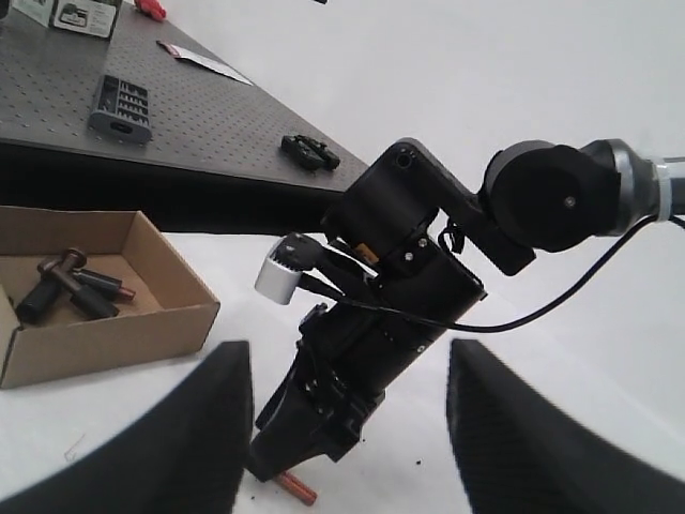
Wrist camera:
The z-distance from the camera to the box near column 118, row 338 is 36.7 cm.
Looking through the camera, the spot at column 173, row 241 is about 58.0 cm away.
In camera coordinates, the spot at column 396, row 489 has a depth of 40.1 cm.
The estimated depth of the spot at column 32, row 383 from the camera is 34.2 cm.
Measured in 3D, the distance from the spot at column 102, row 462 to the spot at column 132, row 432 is 0.8 cm.
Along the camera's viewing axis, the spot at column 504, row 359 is 68.9 cm out.
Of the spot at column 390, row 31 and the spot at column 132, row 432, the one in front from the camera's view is the spot at column 132, row 432.
